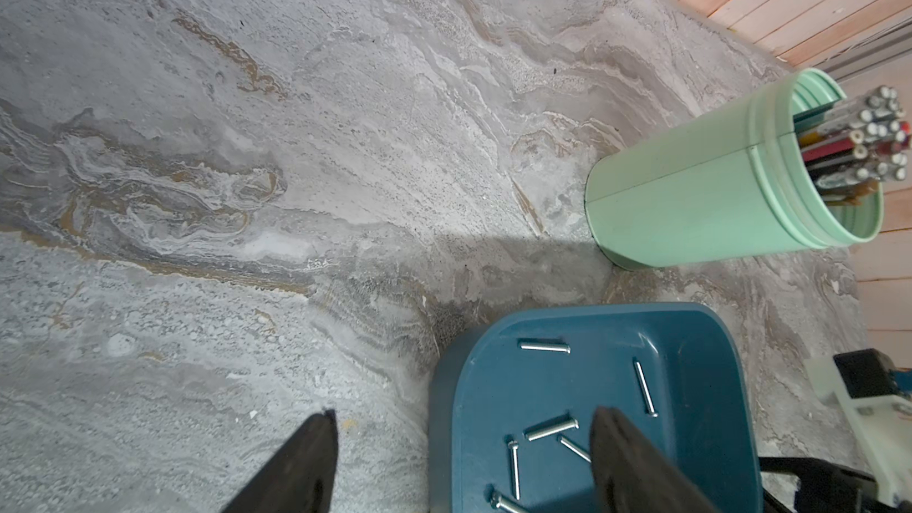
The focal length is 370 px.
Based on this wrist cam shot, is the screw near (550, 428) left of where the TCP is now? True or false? False.
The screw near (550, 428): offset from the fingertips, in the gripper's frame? Right 6.2 centimetres, then down 16.3 centimetres, then forward 11.0 centimetres.
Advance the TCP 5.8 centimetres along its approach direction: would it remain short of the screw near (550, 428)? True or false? True.
